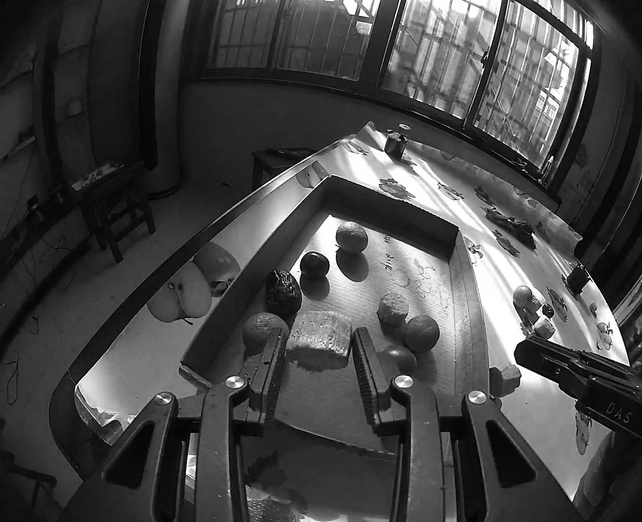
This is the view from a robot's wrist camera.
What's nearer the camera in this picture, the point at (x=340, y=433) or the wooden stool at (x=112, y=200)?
The point at (x=340, y=433).
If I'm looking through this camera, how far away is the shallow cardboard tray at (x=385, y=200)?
32.1 cm.
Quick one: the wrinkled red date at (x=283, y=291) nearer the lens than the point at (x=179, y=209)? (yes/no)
Yes.
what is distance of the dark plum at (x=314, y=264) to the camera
22.2 cm.
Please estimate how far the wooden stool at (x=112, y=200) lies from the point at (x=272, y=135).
125.5 cm.
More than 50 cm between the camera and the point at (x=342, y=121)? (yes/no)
Yes.
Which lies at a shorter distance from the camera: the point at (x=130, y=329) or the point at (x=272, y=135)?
The point at (x=130, y=329).
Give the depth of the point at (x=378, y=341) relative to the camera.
19.7 cm.
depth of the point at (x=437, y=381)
17.8 cm.
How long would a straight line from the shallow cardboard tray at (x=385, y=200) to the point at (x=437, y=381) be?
23.9 cm.
